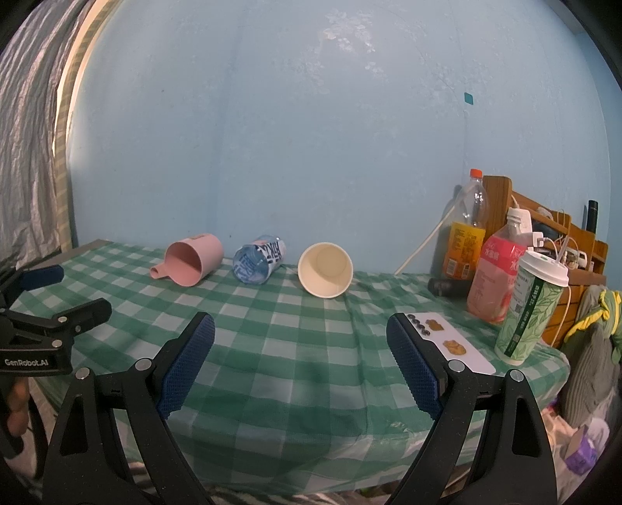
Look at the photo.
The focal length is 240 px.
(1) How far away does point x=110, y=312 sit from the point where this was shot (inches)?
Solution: The camera is 5.4 inches from point x=110, y=312.
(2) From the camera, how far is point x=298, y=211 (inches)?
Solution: About 19.4 inches from the camera.
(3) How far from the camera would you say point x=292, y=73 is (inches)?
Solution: About 16.2 inches from the camera.
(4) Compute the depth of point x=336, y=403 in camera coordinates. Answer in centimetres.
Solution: Depth: 17.6 centimetres.
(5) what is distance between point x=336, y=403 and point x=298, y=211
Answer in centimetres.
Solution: Around 38.4 centimetres, point to point.
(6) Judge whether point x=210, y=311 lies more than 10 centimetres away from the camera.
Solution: Yep
